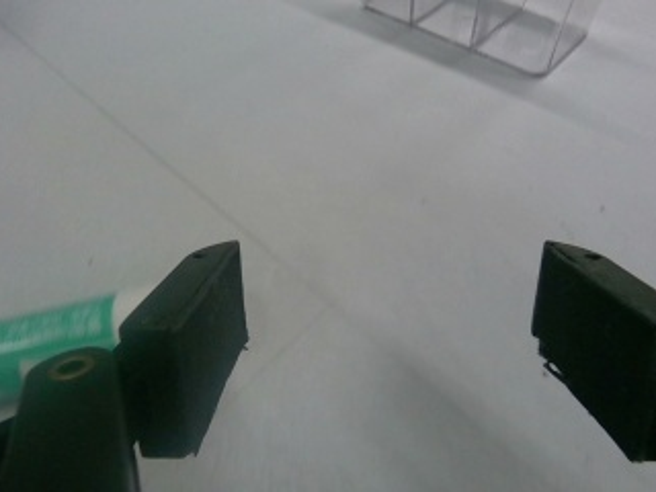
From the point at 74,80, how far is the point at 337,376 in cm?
23.4

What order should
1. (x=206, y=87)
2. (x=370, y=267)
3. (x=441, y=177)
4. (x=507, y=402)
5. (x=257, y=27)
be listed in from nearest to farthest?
(x=507, y=402) < (x=370, y=267) < (x=441, y=177) < (x=206, y=87) < (x=257, y=27)

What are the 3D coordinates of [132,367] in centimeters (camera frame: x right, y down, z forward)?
(-2.9, 1.8, 6.9)

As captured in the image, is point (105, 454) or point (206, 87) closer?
point (105, 454)

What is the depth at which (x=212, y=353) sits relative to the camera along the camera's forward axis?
0.267ft

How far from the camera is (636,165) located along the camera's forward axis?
190mm

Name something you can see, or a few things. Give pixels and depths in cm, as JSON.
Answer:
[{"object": "stick", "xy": [9, 343], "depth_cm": 13.9}]

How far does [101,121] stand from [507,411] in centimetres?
23.3

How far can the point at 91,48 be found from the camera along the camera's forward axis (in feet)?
0.931

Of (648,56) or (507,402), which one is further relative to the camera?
(648,56)

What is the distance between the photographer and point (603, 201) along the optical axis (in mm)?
181

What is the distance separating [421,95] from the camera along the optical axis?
0.748 ft

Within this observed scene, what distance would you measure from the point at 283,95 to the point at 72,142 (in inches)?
4.30

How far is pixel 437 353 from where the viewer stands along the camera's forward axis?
150 millimetres

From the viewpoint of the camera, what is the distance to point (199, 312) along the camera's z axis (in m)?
0.076

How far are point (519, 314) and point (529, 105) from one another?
0.118m

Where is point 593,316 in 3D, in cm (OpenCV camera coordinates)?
(4.8, 1.3, 7.7)

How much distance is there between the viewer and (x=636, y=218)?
175mm
